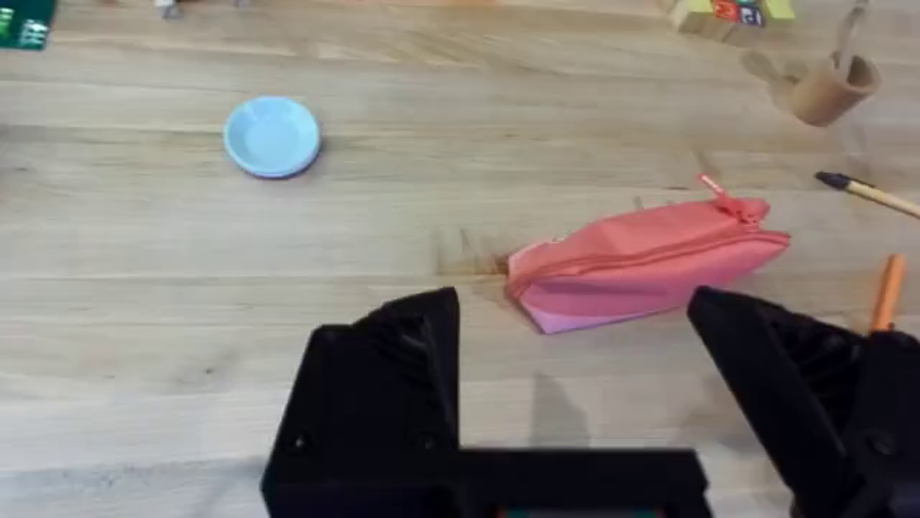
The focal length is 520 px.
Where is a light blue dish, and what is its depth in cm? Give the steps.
Position in the image: (270, 137)
Edges: (223, 137), (321, 137)
Size in pixels = 321 − 223 = 98 px
Actual size ≈ 8.2 cm
Depth = focal length × actual size ÷ size in pixels = 520 × 8.2 ÷ 98 = 43.5 cm
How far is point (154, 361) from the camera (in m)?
0.394
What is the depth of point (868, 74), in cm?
55.0
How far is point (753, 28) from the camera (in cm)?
59.4
